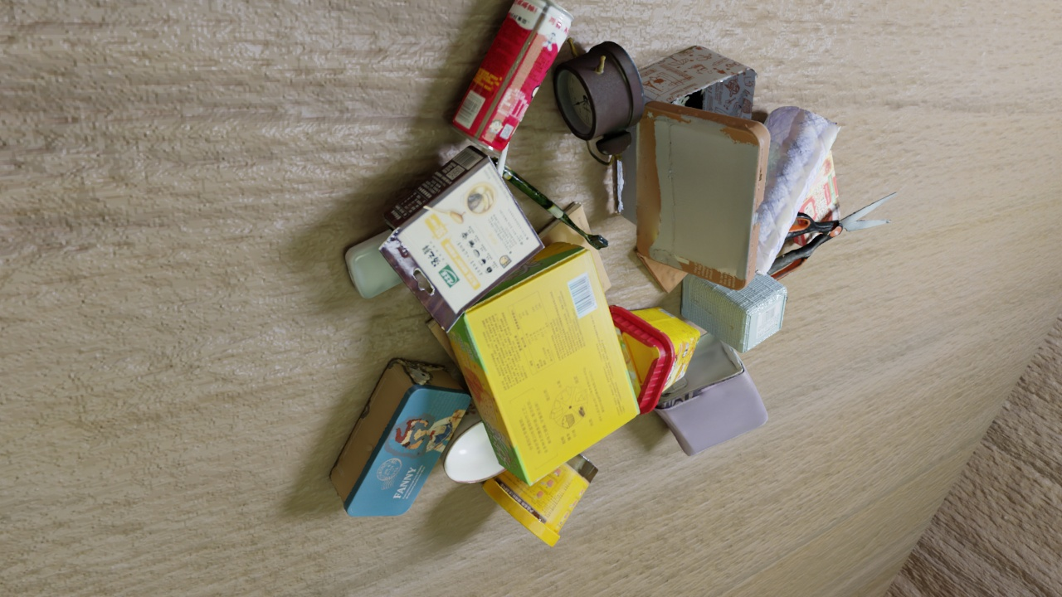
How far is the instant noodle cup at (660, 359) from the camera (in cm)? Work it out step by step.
Endpoints: (644, 308), (644, 413)
True span: about 13.5 cm
Span in the image = 413 - 308 = 105 px
Focal length: about 760 px
Distance = focal length * true span / span in the image = 760 * 13.5 / 105 = 97.7 cm
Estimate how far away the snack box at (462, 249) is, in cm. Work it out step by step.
Endpoints: (401, 280), (510, 190)
True span: about 12.8 cm
Span in the image = sqrt((510 - 401)^2 + (280 - 190)^2) = 141 px
Distance = focal length * true span / span in the image = 760 * 12.8 / 141 = 69.0 cm
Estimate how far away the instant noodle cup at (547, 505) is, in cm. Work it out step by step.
Endpoints: (484, 481), (557, 540)
True span: about 12.2 cm
Span in the image = sqrt((557 - 484)^2 + (540 - 481)^2) = 94 px
Distance = focal length * true span / span in the image = 760 * 12.2 / 94 = 98.6 cm
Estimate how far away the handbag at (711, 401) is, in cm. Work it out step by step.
Endpoints: (702, 335), (756, 428)
True span: about 15.9 cm
Span in the image = sqrt((756 - 702)^2 + (428 - 335)^2) = 108 px
Distance = focal length * true span / span in the image = 760 * 15.9 / 108 = 111.9 cm
